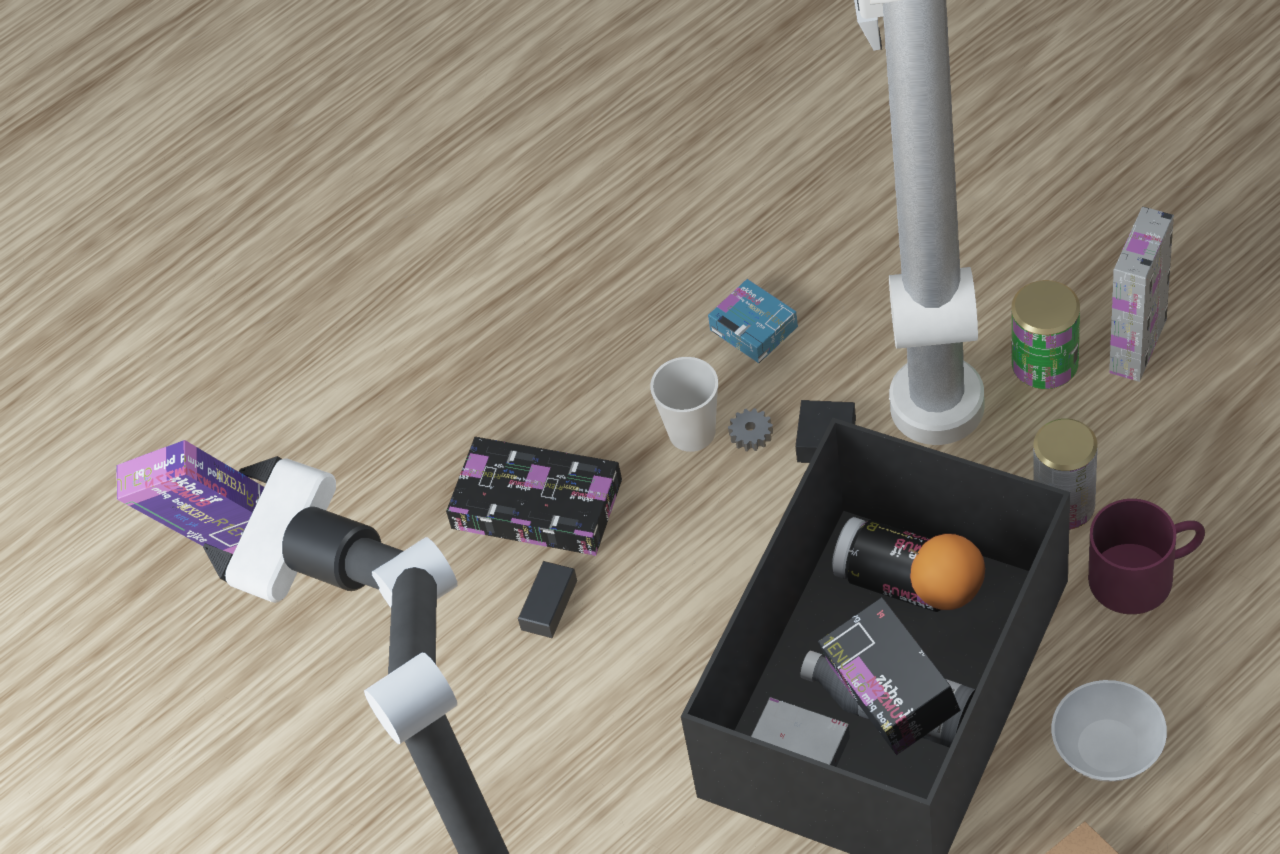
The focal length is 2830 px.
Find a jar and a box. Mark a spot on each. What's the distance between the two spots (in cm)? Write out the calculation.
Jar: pixel (878, 559), depth: about 295.3 cm
Box: pixel (753, 320), depth: about 319.7 cm
Offset in the image plane: about 28.5 cm
Depth offset = 319.7 - 295.3 = 24.4 cm
Total distance = sqrt(offset in the image plane^2 + depth offset^2) = sqrt(28.5^2 + 24.4^2) = 37.5 cm
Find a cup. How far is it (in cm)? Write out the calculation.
Location: (687, 401)
Opposite edges: (684, 357), (684, 450)
Size in pixels = 450 - 357 = 93 px
Physical size: about 10.3 cm
Depth = focal length * physical size / size in pixels = 2830 * 10.3 / 93 = 313.4 cm
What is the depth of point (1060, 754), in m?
2.83
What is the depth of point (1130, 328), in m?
3.06
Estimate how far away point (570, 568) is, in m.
3.04
